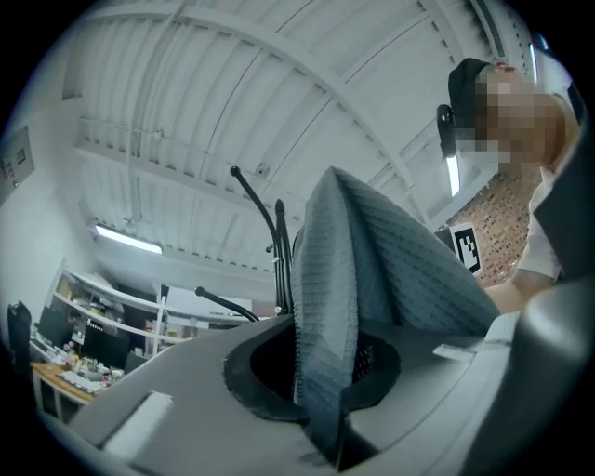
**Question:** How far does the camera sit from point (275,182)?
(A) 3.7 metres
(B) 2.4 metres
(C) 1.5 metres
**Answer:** (C)

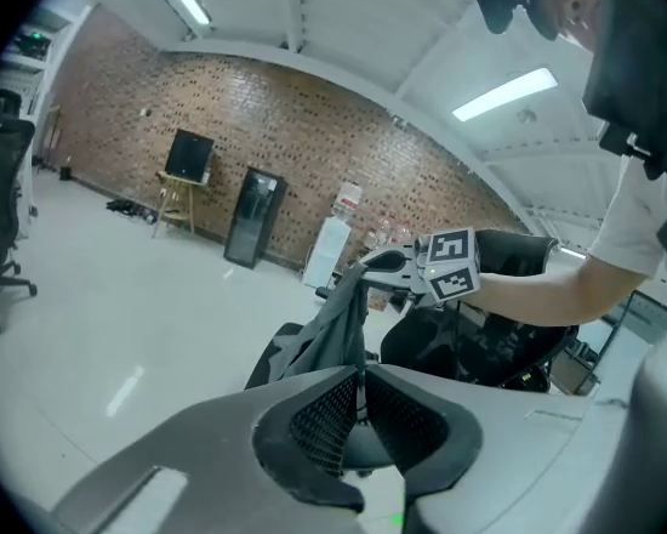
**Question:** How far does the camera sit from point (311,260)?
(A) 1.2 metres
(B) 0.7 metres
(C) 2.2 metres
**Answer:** (C)

